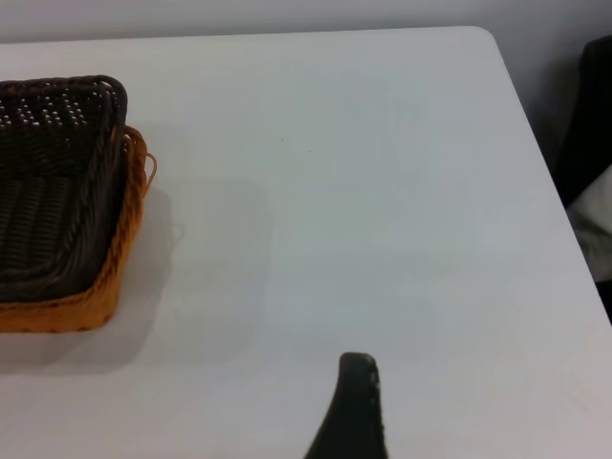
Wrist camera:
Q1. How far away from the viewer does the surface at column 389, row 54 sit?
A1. ~75.4 cm

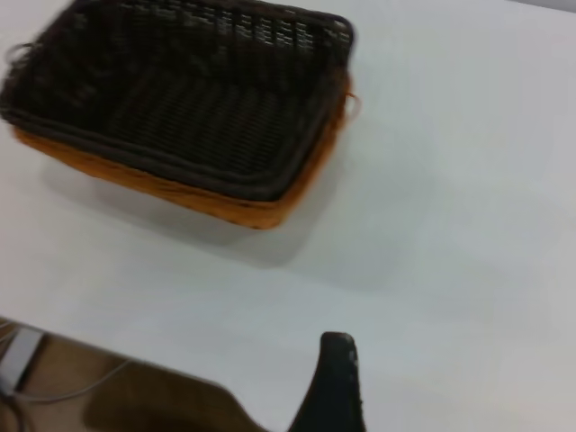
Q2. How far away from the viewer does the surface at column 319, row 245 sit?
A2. ~56.7 cm

